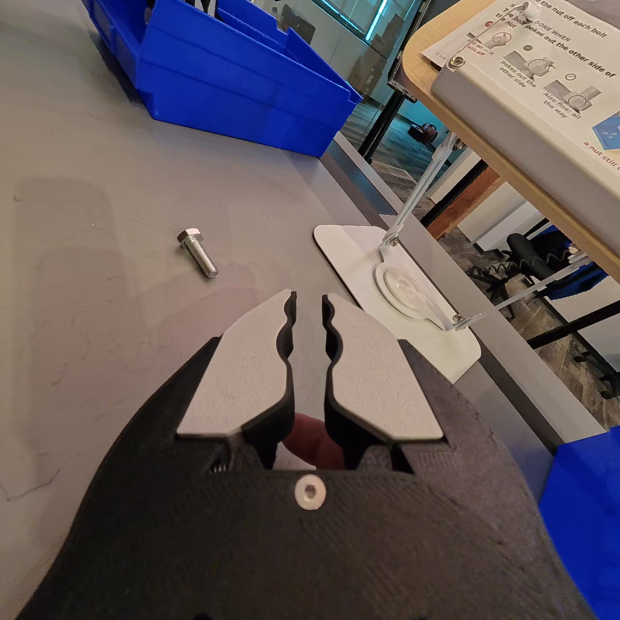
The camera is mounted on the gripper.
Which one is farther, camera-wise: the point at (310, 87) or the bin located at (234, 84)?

The point at (310, 87).

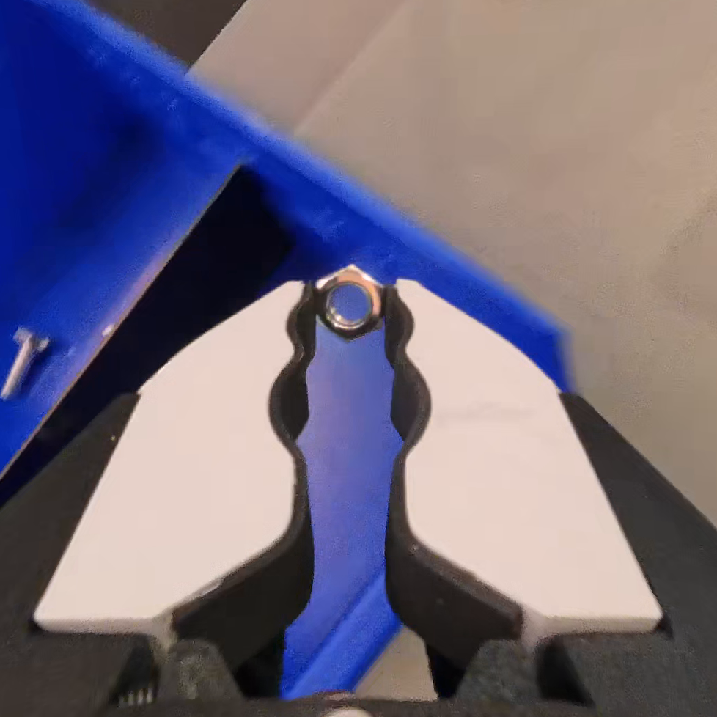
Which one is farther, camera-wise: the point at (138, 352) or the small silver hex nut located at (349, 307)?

The point at (138, 352).

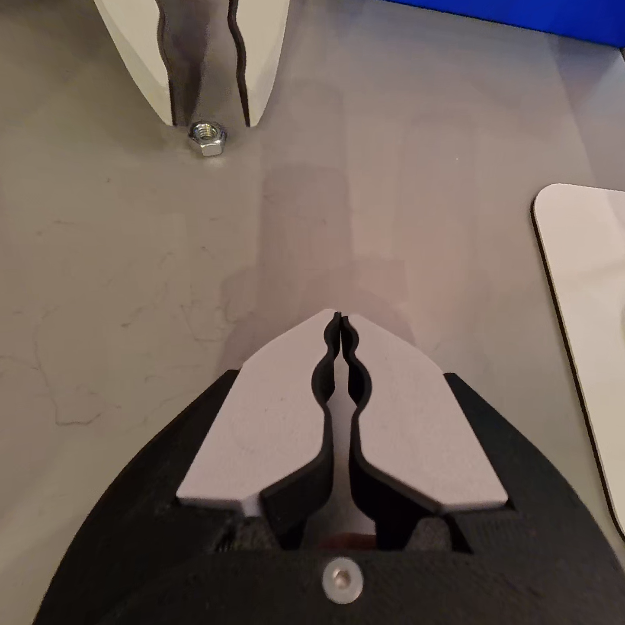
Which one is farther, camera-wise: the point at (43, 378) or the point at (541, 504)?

The point at (43, 378).

